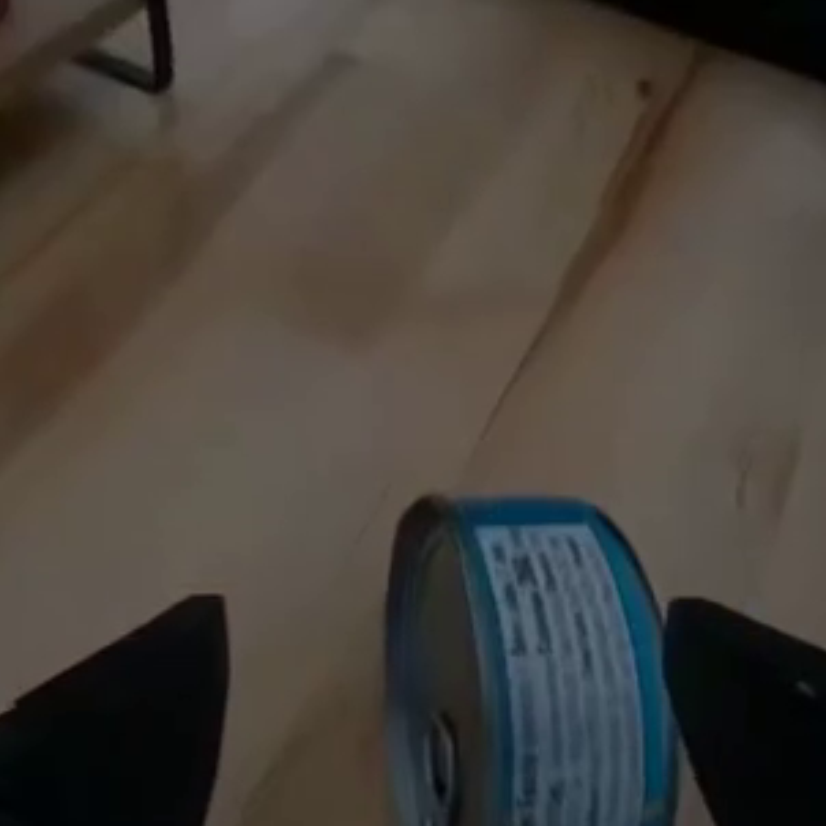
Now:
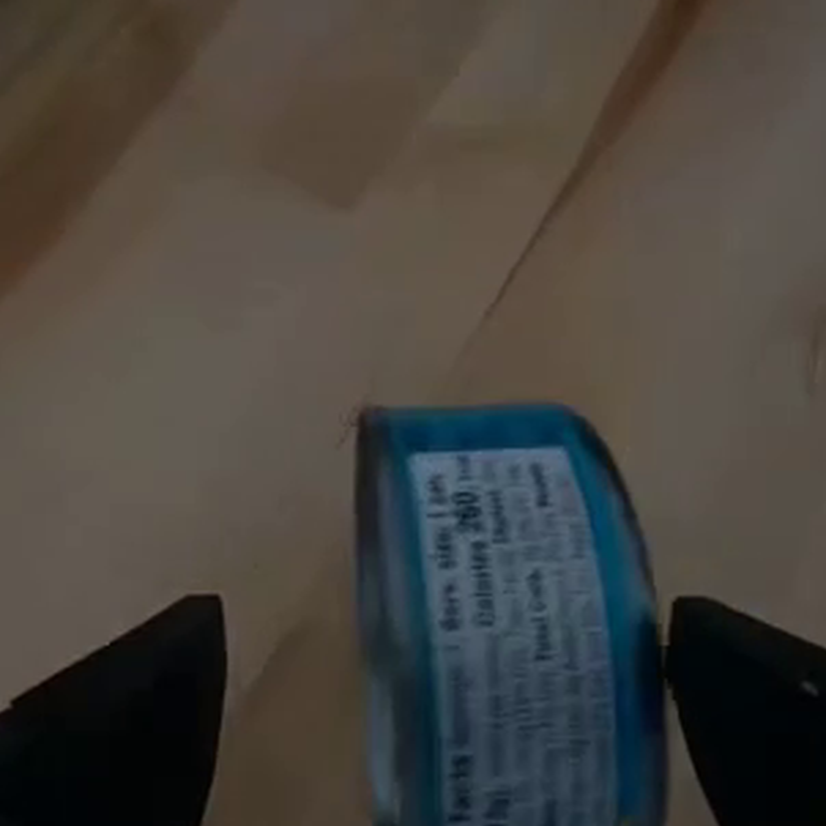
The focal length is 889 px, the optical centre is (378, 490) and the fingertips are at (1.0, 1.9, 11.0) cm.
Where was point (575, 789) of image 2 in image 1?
[613, 783]
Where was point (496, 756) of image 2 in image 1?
[555, 753]
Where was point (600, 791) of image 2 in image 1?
[631, 785]
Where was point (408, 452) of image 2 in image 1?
[473, 525]
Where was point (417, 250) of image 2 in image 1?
[417, 385]
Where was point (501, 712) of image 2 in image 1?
[559, 719]
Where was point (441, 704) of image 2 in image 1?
[514, 712]
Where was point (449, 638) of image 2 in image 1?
[518, 661]
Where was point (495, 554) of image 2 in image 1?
[548, 600]
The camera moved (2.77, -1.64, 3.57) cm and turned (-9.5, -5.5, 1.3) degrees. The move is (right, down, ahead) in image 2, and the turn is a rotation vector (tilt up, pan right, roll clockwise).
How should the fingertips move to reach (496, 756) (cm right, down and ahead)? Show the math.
In image 1: (555, 753)
Lens distortion: small
Without the rotation = (555, 753) rotated by (9.5, 5.5, -1.3) degrees = (642, 598)
Parallax in y = 598 - 756 = -158 px
Pixels from centre = 598 - 490 = 108 px
Depth = (focal length * move down - pixels from centre * move ahead) / parallax = (889 * (-1.64) - 108 * 3.57) / (-158) = (-1457.96 - 385.56) / (-158) = -1843.52 / (-158) = 11.7 cm
Right of the camera = (x - centre x) * depth / focal length = (496 - 378) * 11.7 / 889 = 1.6 cm
Down from the camera = (y - centre y) * depth / focal length = (756 - 490) * 11.7 / 889 = 3.5 cm
From the fingertips = (right, down, depth) - fingertips = (1.6, 3.5, 11.7) - (1.0, 1.9, 11.0) = (0.6, 1.6, 0.7) cm
Would closing now pinch that exact spot? maybe
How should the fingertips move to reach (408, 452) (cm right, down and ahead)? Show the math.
In image 1: (473, 525)
Lens distortion: small
Without the rotation = (473, 525) rotated by (9.5, 5.5, -1.3) degrees = (561, 373)
Parallax in x = 561 - 408 = 153 px
Pixels from centre = 561 - 378 = 183 px
Depth = (focal length * move right - pixels from centre * move ahead) / parallax = (889 * 2.77 - 183 * 3.57) / 153 = (2462.53 - 653.31) / 153 = 1809.22 / 153 = 11.8 cm
Right of the camera = (x - centre x) * depth / focal length = (408 - 378) * 11.8 / 889 = 0.4 cm
Down from the camera = (y - centre y) * depth / focal length = (452 - 490) * 11.8 / 889 = -0.5 cm
From the fingertips = (right, down, depth) - fingertips = (0.4, -0.5, 11.8) - (1.0, 1.9, 11.0) = (-0.6, -2.4, 0.8) cm
Would closing now pinch that exact spot? no
